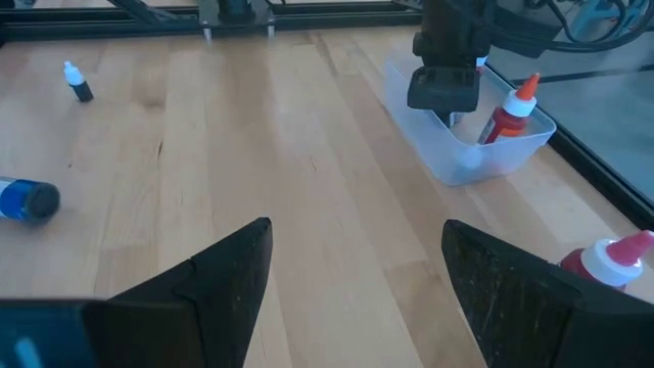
Prompt: Which way — left or right — should the gripper slide to avoid the white cap at (72,72)?
[A] right
[B] left
Response: A

Prompt: Someone wants to drag the white cap at (72,72) to the red bottle at (509,118). Do they drag it right or left in the picture?
[A] right
[B] left
Response: A

Prompt: Which direction, right or left, gets the red bottle at (509,118) over to the blue-capped bottle at (28,197)?
[A] right
[B] left
Response: B

Prompt: Please state whether the white cap at (72,72) is down or up from the blue-capped bottle at (28,197) in the image frame.
[A] down
[B] up
Response: B

